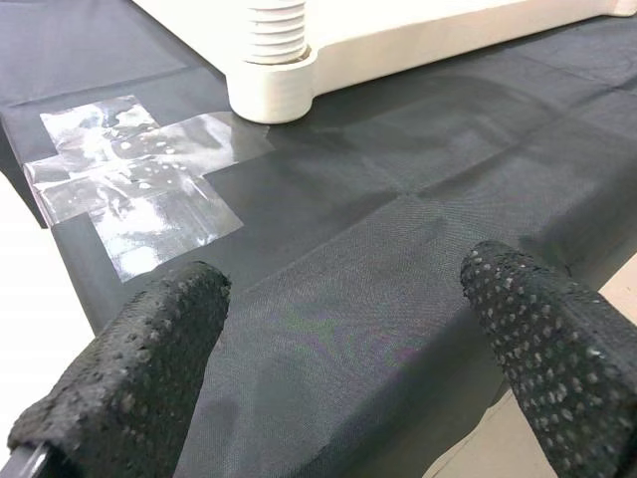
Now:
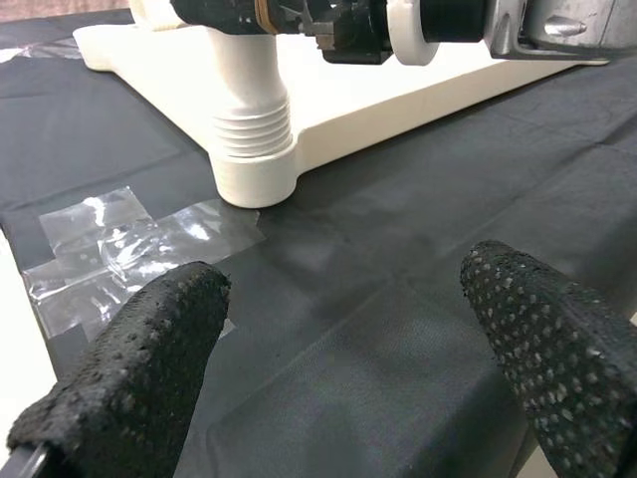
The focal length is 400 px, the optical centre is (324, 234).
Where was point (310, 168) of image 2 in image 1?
[326, 90]
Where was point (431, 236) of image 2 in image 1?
[443, 158]
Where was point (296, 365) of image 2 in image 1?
[304, 261]
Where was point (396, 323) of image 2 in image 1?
[406, 230]
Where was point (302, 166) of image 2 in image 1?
[318, 86]
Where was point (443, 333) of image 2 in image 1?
[452, 242]
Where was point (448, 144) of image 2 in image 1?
[464, 79]
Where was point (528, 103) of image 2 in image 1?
[547, 47]
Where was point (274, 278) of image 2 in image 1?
[283, 184]
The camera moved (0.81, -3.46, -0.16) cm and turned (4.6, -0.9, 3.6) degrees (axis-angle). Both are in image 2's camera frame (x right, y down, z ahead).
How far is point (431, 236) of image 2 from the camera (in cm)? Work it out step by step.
Match in image 1: (443, 158)
Lens distortion: small
Corrected for the turn = (443, 158) rotated by (-4.6, 0.9, -3.6) degrees = (444, 183)
Parallax in y = 183 - 236 = -53 px
Pixels from centre = 183 - 234 = -51 px
Depth = (focal length * move down - pixels from centre * move ahead) / parallax = (400 * (-3.46) - (-51) * (-0.16)) / (-53) = (-1384 - 8.16) / (-53) = -1392.16 / (-53) = 26.3 cm
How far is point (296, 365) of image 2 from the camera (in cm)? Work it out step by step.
Match in image 1: (304, 261)
Lens distortion: small
Corrected for the turn = (304, 261) rotated by (-4.6, 0.9, -3.6) degrees = (313, 294)
Parallax in y = 294 - 365 = -71 px
Pixels from centre = 294 - 234 = 60 px
Depth = (focal length * move down - pixels from centre * move ahead) / parallax = (400 * (-3.46) - 60 * (-0.16)) / (-71) = (-1384 - (-9.6)) / (-71) = -1374.4 / (-71) = 19.4 cm
